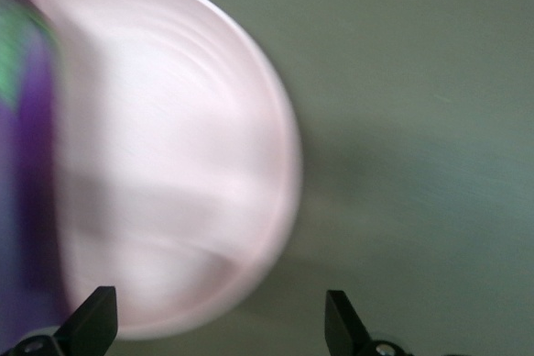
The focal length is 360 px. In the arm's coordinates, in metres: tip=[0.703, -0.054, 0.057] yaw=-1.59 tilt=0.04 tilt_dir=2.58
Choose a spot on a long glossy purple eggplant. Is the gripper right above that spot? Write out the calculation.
Long glossy purple eggplant: at (16, 190)
Where the gripper would land: (226, 279)
Offset right in the picture ~ -0.091 m
Offset up in the picture ~ 0.057 m
Picture right, in the arm's axes = (cos(yaw), sin(yaw)) = (cos(-1.59), sin(-1.59)) = (-0.019, -1.000)
Picture up, in the arm's axes = (-sin(yaw), cos(yaw)) = (1.000, -0.019)
Move = offset right * picture right + offset up * picture up = -0.091 * (-0.019, -1.000) + 0.057 * (1.000, -0.019) = (0.059, 0.090) m
Goal = tip + move = (0.703, -0.054) + (0.059, 0.090) = (0.762, 0.036) m
Distance to move = sqrt(0.059**2 + 0.090**2) = 0.108 m
Lined up (within 0.02 m)? 0.108 >= 0.02, so no
